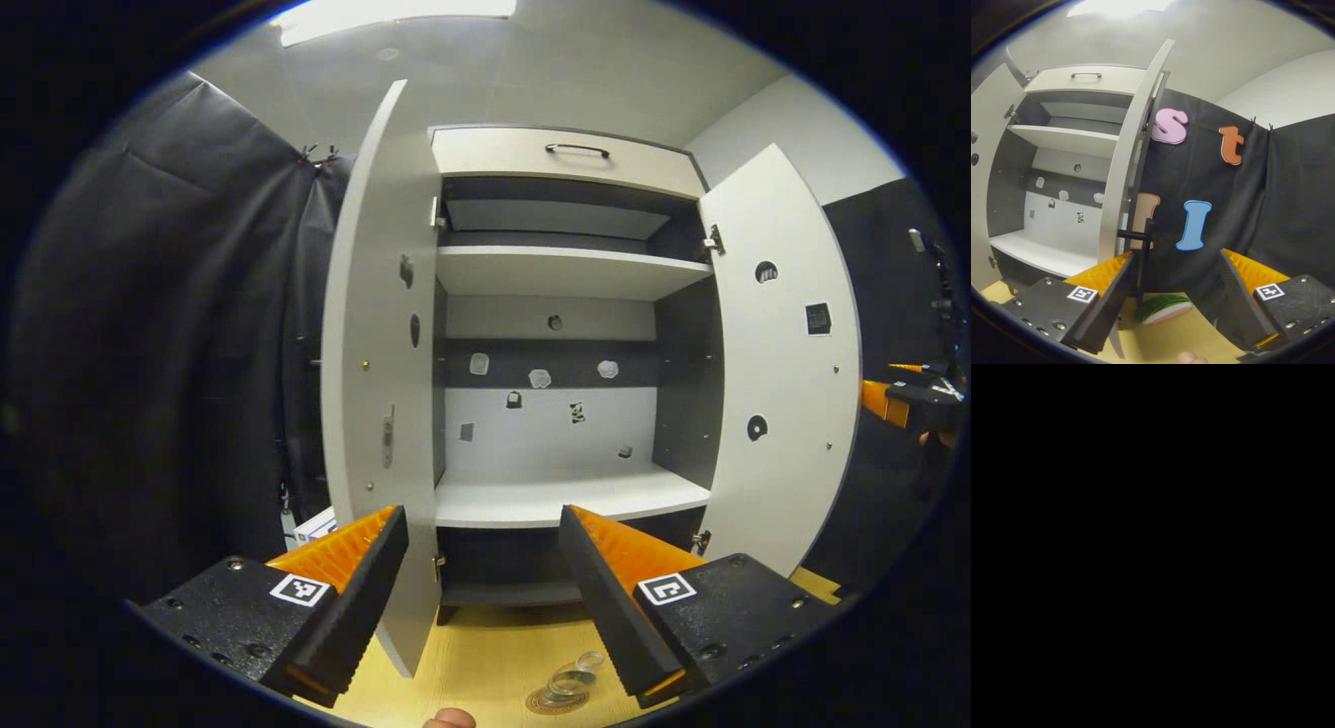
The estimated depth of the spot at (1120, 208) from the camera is 15 centimeters.
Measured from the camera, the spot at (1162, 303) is 47 centimeters away.
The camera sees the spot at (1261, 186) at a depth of 84 centimeters.
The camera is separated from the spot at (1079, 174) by 65 centimeters.
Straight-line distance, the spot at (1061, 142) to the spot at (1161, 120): 52 centimeters.
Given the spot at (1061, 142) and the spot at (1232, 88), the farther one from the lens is the spot at (1232, 88).
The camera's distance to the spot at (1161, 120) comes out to 80 centimeters.
